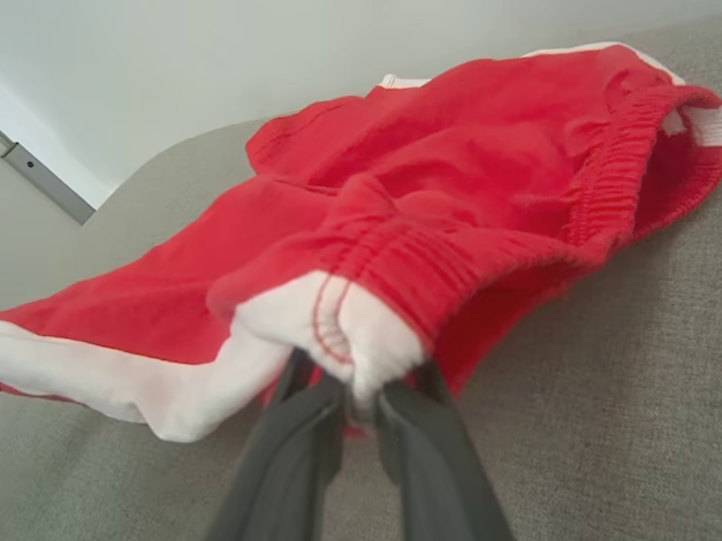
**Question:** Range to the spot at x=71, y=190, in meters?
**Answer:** 1.173 meters.

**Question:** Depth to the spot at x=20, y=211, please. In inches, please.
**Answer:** 46.3 inches.

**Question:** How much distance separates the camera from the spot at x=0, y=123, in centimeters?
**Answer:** 108.6 centimeters.

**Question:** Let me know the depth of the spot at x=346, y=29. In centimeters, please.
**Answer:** 61.6 centimeters.

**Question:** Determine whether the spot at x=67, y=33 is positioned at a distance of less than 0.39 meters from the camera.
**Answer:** No.

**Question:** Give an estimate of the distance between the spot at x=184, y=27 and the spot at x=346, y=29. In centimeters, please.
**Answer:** 23.2 centimeters.

